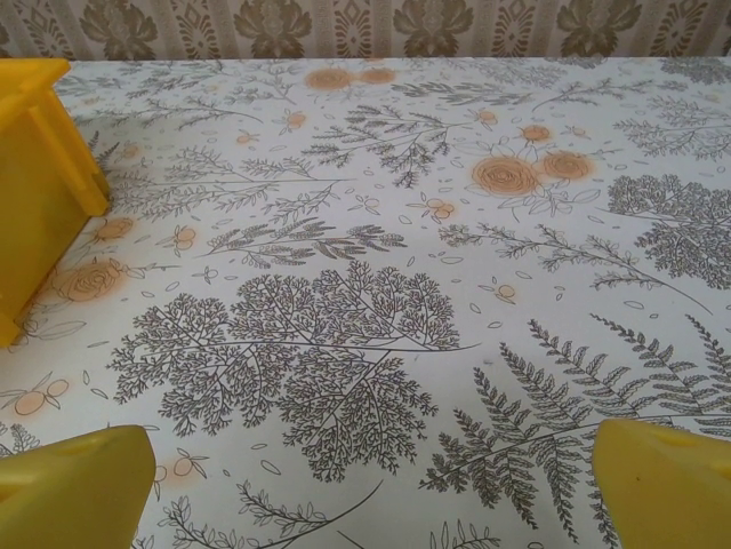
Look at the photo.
Q: closer one? the spot at 455,88 / the spot at 312,389
A: The spot at 312,389
Q: I'd like the distance from the camera to the spot at 513,272.
A: Approx. 22.5 centimeters
Q: how far is the spot at 452,313 from the spot at 455,88 in real life
A: Approx. 22.1 centimeters
Q: How far is the spot at 577,488 from me, looking through this camera?
A: Approx. 15.7 centimeters
